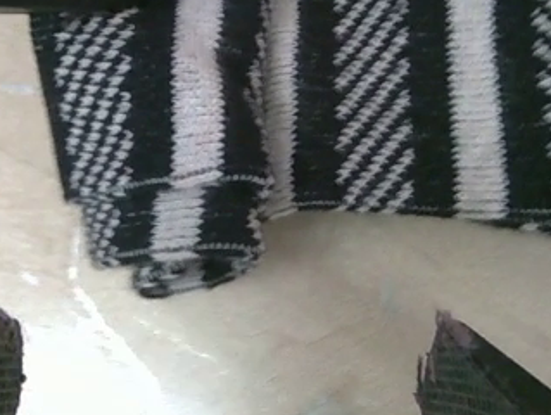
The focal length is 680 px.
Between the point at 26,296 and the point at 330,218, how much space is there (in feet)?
0.272

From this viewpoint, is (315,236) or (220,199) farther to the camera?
(315,236)

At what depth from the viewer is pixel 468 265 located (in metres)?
0.161

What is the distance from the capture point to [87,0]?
5.26 inches

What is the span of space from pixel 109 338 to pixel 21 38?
0.088 m

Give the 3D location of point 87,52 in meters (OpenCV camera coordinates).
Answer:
(-0.041, -0.033, 0.141)

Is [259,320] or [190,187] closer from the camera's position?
[190,187]

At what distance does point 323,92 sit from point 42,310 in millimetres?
92

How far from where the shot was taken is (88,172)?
0.141 m

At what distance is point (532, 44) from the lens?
153mm

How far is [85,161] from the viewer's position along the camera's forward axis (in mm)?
141

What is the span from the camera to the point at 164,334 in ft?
0.563

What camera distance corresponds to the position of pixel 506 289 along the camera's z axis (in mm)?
159

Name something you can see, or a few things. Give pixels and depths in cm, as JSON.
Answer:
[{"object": "striped sock", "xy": [396, 42], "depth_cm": 16.0}]

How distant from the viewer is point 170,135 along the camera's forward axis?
13.7 cm

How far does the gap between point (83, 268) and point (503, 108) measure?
4.33 inches

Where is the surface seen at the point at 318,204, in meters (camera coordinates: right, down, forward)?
(0.010, -0.001, 0.160)
